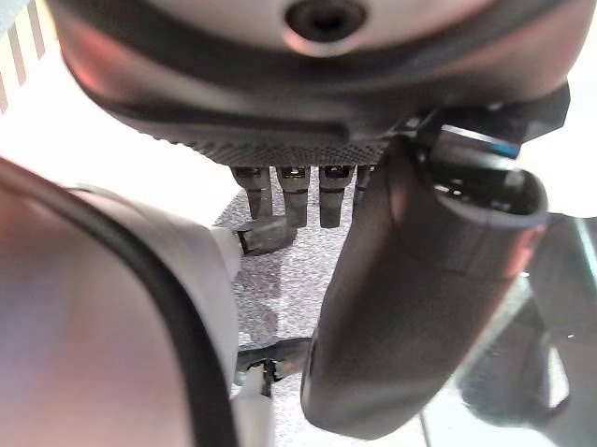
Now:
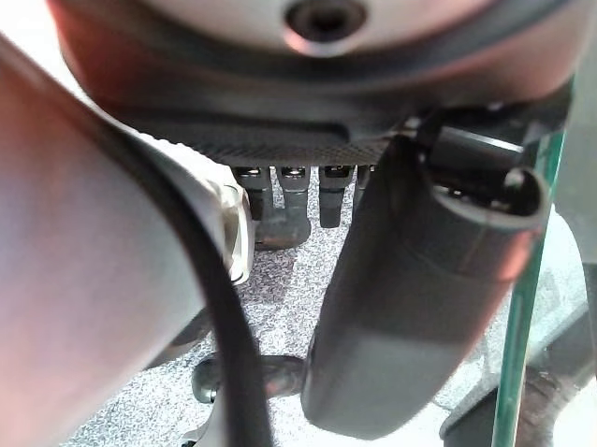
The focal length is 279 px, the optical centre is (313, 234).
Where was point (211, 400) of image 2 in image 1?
[244, 384]
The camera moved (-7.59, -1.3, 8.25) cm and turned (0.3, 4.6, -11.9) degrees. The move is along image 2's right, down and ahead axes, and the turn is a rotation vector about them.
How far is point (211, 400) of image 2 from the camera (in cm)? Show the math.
Match in image 1: (244, 384)
Lens distortion: small
Corrected for the turn = (244, 384) rotated by (-0.3, -4.6, 11.9) degrees = (189, 370)
Disparity in y = 370 - 400 = -30 px
Pixels from centre = 370 - 234 = 136 px
Depth = (focal length * move down - pixels from centre * move ahead) / disparity = (279 * (-1.3) - 136 * 8.25) / (-30) = (-362.7 - 1122) / (-30) = -1484.7 / (-30) = 49.5 cm
